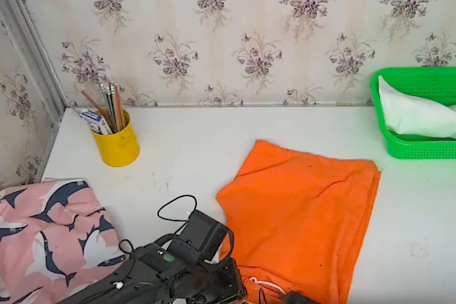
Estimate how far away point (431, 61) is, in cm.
118.9
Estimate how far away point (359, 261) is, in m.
0.956
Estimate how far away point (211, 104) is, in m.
1.266
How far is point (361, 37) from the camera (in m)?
1.130
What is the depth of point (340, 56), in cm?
116.9
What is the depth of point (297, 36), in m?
1.129
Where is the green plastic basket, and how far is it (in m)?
(450, 88), 1.228 m
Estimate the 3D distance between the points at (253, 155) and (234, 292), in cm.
41.1
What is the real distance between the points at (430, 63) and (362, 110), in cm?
20.8
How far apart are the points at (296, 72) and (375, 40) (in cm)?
21.2
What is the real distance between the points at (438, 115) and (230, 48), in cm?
53.0
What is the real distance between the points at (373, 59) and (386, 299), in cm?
59.3
